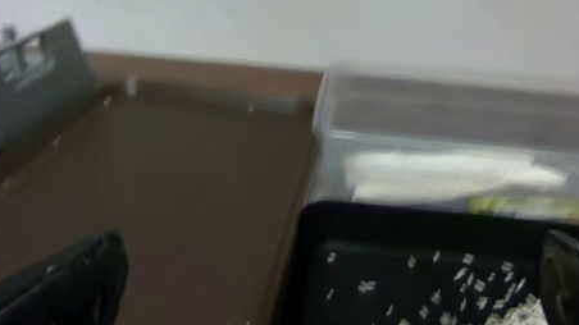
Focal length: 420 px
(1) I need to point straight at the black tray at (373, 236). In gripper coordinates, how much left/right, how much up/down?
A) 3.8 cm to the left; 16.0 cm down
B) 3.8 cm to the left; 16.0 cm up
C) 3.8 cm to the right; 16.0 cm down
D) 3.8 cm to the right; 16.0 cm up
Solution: C
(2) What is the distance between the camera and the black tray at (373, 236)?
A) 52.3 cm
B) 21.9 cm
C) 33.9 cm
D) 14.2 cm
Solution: C
